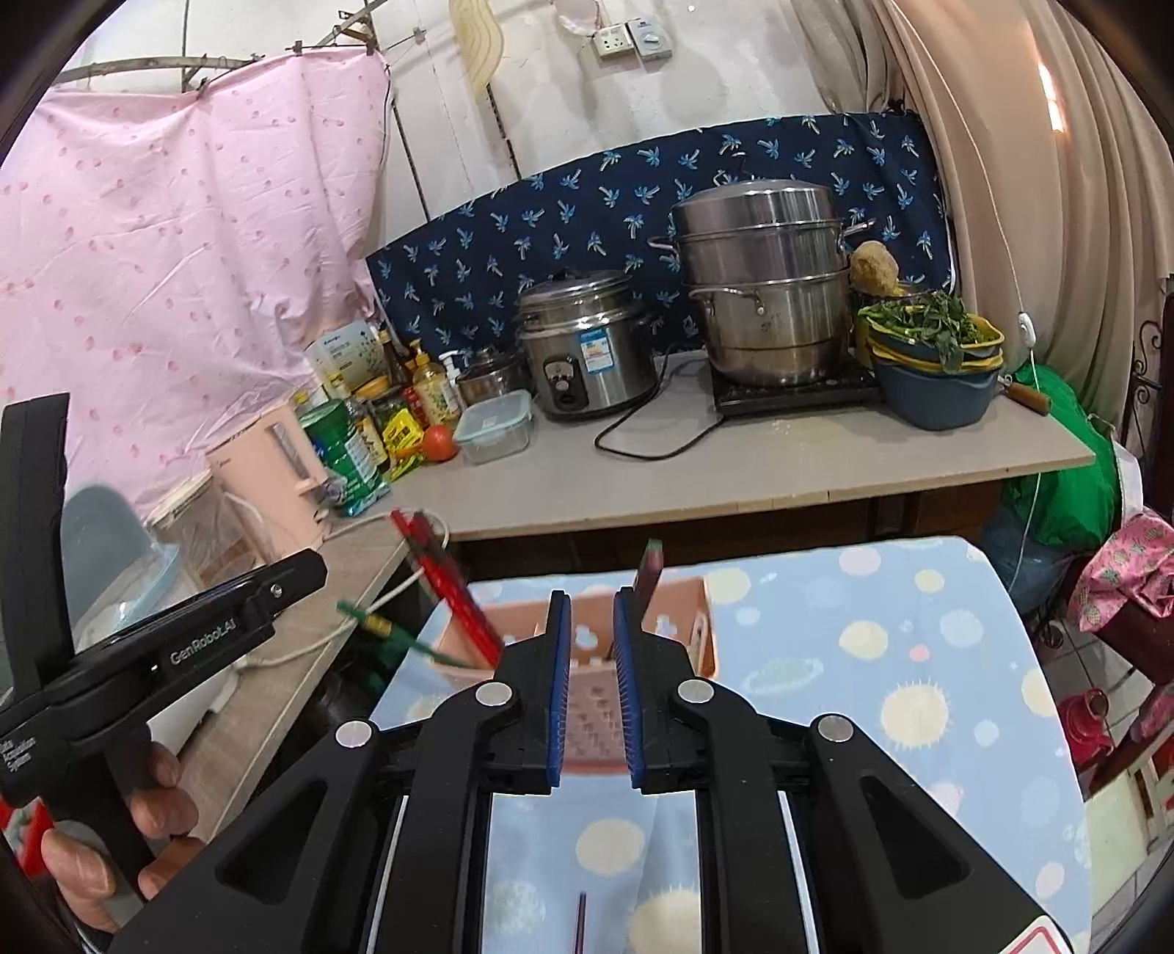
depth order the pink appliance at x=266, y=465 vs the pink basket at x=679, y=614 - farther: pink appliance
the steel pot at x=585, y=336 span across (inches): 9.1
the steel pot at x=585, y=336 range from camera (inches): 29.9
